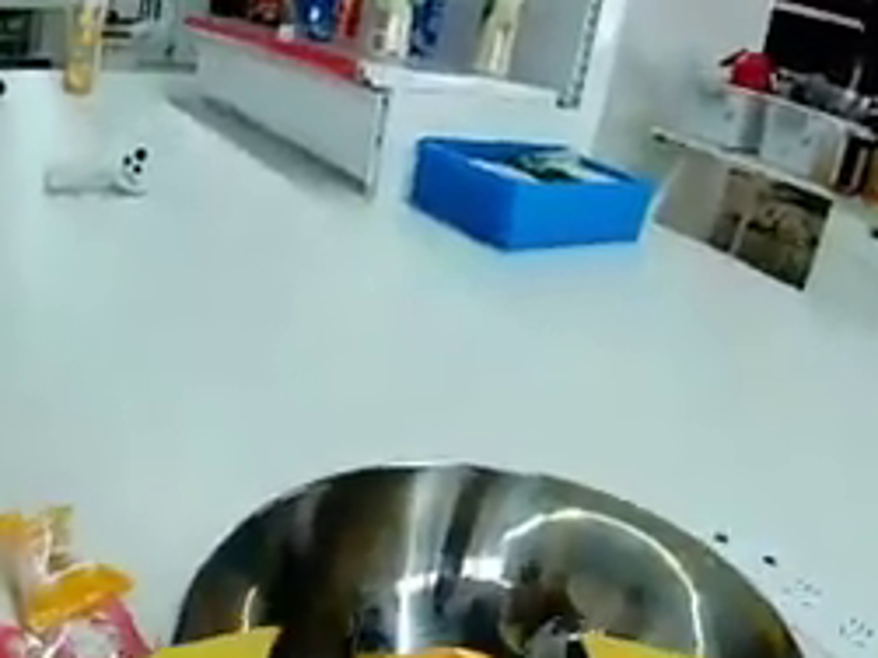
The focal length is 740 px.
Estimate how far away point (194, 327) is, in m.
0.53
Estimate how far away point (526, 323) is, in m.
0.67
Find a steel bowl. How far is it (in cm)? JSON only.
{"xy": [439, 554], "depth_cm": 25.8}
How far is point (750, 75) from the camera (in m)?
2.52
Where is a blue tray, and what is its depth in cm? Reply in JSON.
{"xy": [501, 211], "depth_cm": 83.6}
